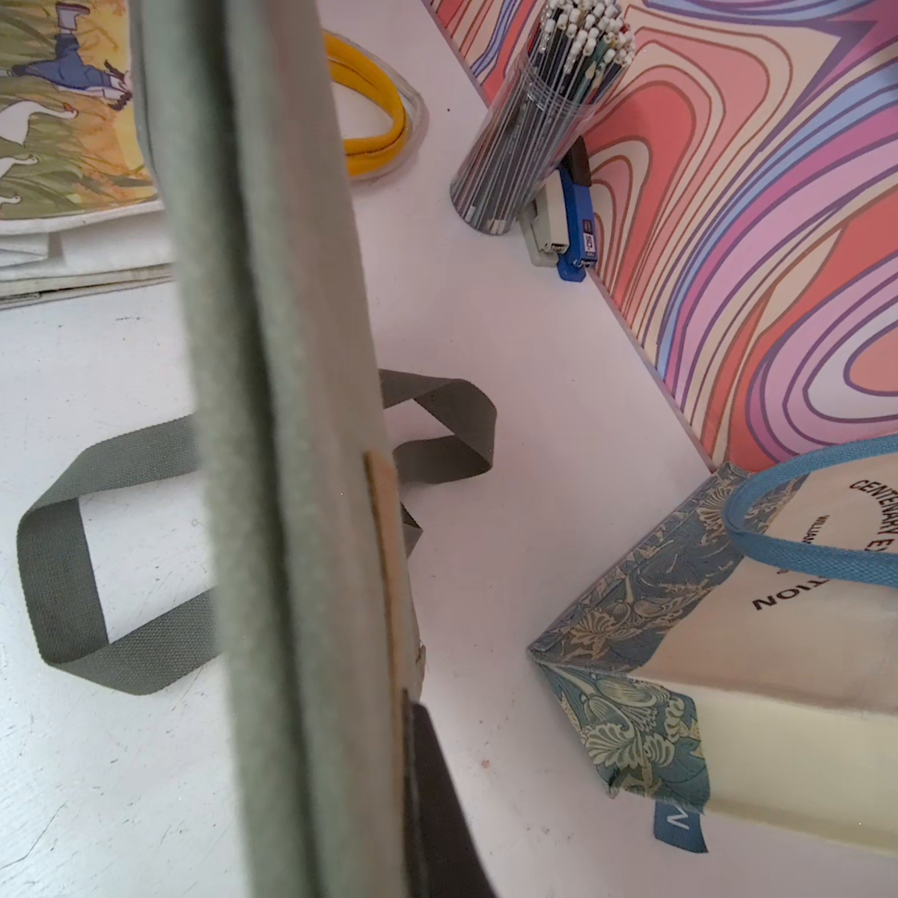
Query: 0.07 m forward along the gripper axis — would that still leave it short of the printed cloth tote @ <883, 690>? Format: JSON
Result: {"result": true}
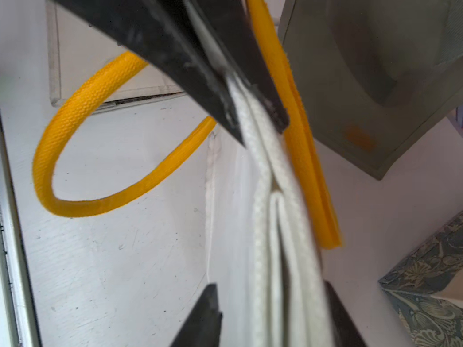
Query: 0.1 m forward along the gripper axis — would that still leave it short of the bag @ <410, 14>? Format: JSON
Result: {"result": true}
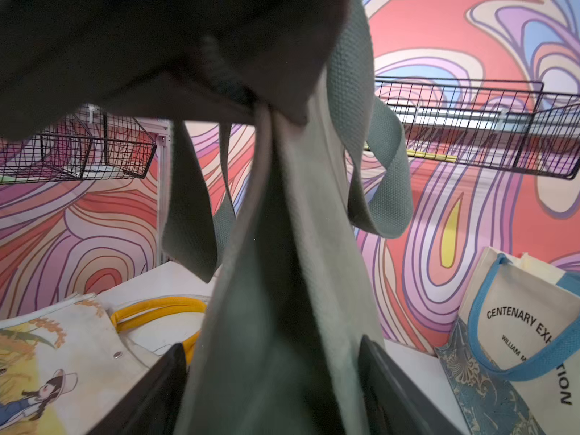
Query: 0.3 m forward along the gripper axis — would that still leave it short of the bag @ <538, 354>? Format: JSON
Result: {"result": false}
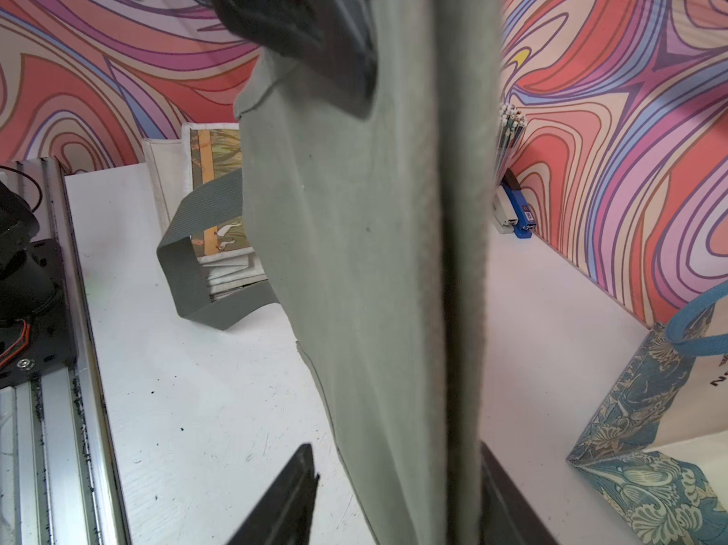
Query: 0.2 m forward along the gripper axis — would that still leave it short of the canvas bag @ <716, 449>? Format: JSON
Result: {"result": false}
